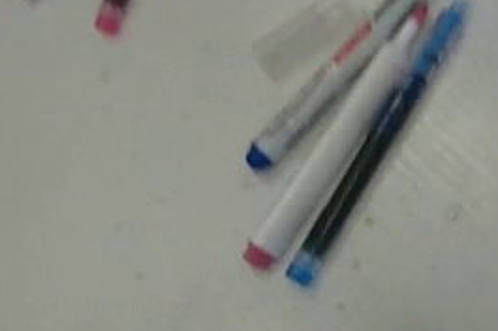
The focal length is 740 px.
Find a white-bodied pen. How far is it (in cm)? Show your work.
Pixel: (337, 145)
Edges: (256, 266), (425, 15)
Span in the image = sqrt((425 - 256)^2 + (266 - 15)^2) = 303 px
Actual span: about 10.9 cm
Distance from the camera = focal length * actual span / span in the image = 740 * 10.9 / 303 = 26.6 cm
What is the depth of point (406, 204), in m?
0.26
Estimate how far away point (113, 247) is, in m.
0.30
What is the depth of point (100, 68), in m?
0.32
